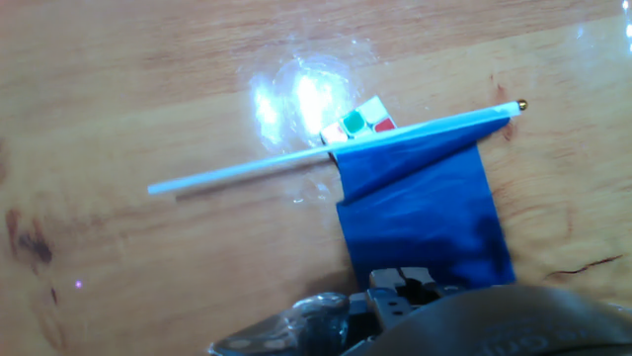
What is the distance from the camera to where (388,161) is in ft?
1.169

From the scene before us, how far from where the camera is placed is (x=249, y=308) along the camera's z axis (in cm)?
41.5

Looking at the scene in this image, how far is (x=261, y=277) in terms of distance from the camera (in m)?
0.414

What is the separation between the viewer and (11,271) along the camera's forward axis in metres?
0.416

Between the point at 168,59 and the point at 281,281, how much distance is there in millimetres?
228

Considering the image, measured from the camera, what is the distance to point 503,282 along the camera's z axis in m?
0.411

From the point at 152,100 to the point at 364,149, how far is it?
204mm

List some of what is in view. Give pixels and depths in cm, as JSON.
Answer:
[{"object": "stick", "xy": [247, 170], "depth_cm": 41.1}, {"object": "small multicoloured cube", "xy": [357, 123], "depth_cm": 35.4}]

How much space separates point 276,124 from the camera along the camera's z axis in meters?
0.410

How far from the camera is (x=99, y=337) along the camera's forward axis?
41.6 centimetres

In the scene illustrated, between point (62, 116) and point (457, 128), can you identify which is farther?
point (62, 116)

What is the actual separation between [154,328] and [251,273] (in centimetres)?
10.3

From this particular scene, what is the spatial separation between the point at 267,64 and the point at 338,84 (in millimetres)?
67

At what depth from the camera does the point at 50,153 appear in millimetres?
412

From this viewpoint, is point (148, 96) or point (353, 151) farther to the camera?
point (148, 96)

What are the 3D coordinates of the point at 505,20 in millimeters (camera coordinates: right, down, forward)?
(165, -145, 407)

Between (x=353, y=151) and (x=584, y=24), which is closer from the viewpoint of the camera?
(x=353, y=151)

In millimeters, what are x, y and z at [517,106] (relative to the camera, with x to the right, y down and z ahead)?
(152, -58, 349)
